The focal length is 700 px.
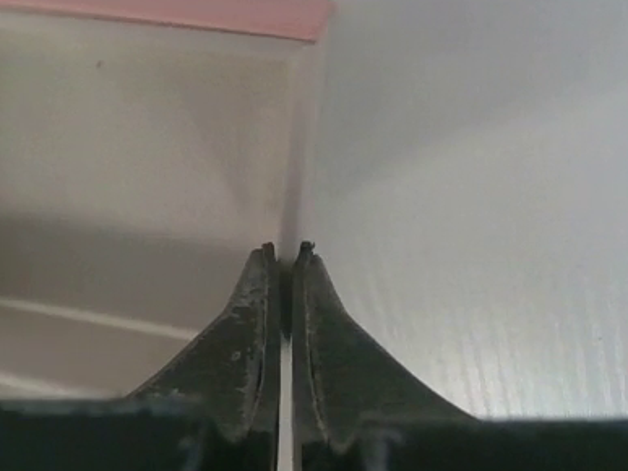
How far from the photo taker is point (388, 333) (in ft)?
0.570

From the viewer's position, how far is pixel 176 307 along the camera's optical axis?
6.60 inches

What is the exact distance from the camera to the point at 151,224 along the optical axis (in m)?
0.160

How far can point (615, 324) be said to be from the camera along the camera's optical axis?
166mm

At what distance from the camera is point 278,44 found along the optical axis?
12.1cm

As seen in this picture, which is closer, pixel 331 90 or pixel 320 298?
pixel 320 298

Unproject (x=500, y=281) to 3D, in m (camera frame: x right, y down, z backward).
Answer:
(0.043, 0.010, -0.164)

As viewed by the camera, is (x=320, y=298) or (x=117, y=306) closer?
(x=320, y=298)

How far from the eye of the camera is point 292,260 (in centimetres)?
13.6

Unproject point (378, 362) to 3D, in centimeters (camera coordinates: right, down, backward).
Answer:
(0.8, 1.6, -9.0)

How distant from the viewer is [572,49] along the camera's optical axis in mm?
138

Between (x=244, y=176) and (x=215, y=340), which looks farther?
(x=244, y=176)

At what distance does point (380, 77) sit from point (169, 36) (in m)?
0.046

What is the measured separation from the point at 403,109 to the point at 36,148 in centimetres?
8.2

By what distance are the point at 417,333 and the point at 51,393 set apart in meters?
0.085

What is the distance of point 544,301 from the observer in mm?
165

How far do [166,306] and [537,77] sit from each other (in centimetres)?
9.8

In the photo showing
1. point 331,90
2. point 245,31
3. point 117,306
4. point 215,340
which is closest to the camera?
point 215,340

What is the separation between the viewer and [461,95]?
0.145 meters

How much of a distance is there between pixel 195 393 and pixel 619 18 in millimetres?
109

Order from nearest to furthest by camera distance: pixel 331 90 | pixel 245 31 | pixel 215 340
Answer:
pixel 215 340 < pixel 245 31 < pixel 331 90

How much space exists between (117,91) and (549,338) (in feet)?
0.375

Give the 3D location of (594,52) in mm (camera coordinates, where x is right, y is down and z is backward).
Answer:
(56, -36, -138)
